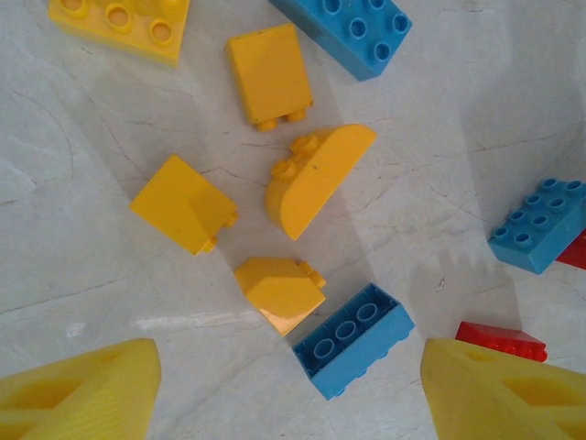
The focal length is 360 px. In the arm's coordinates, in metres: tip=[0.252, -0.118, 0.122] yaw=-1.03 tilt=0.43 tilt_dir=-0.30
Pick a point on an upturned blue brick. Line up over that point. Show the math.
Upturned blue brick: at (354, 339)
Spot straight below the gripper: (225, 255)
Gap right in the image ≈ 0.066 m
Gap up in the image ≈ -0.049 m
Image right, in the arm's axes = (cos(yaw), sin(yaw)) = (cos(-1.03), sin(-1.03)) = (0.515, -0.857)
Image up, in the arm's axes = (-sin(yaw), cos(yaw)) = (0.857, 0.515)
Move = gap right × image right + gap up × image up = 0.066 × (0.515, -0.857) + (-0.049) × (0.857, 0.515) = (-0.008, -0.082) m
Target = tip + move = (0.252, -0.118) + (-0.008, -0.082) = (0.244, -0.200) m
Length of the move = √((-0.008)² + (-0.082)²) = 0.082 m
Lined up to begin with (within 0.02 m)? 0.082 ≥ 0.02, so no
